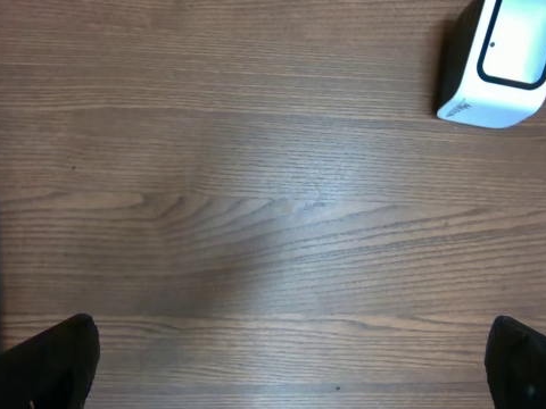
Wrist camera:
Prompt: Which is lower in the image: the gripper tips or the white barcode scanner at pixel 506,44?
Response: the gripper tips

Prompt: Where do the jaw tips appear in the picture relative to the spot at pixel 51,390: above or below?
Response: above

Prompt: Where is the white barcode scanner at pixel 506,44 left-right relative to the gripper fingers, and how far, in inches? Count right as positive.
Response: 8.0

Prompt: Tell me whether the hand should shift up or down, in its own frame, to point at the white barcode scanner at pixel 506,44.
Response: up

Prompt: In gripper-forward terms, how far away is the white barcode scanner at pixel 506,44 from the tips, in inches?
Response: 11.9

